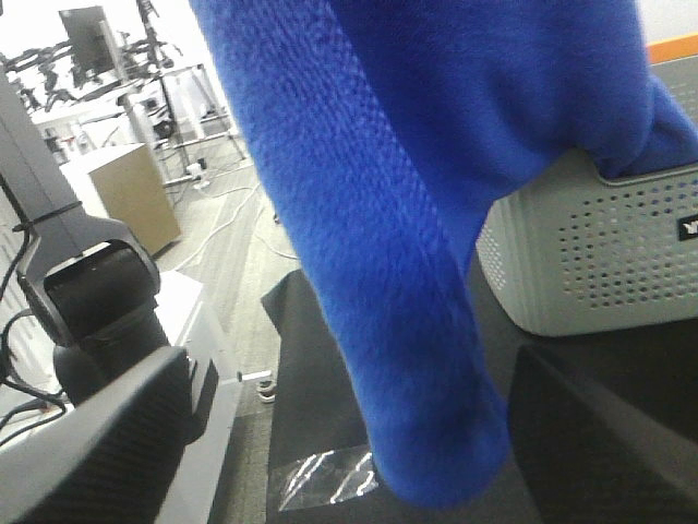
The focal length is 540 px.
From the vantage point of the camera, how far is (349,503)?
352 mm

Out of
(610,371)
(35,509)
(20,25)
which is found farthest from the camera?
(20,25)

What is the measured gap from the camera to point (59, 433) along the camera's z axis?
0.266 ft

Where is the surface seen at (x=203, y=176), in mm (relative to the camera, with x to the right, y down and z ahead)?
(-954, -438, 3580)

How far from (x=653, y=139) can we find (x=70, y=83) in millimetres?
3738

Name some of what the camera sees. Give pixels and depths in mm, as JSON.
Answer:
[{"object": "basket", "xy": [611, 252], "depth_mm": 368}]

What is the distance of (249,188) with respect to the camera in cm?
311.6

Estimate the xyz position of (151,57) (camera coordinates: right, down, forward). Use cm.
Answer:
(-133.2, -124.9, 369.9)

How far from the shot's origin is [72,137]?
10.029 ft

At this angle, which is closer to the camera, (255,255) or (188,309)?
(188,309)

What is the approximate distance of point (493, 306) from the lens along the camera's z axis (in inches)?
18.39

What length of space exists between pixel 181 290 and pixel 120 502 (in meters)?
1.270

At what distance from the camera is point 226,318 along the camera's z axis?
6.793 ft

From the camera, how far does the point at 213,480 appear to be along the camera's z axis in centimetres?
116.2

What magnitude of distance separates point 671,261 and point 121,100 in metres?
3.572

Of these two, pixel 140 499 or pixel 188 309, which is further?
pixel 188 309

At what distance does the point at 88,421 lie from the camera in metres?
0.084

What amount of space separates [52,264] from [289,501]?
259 mm
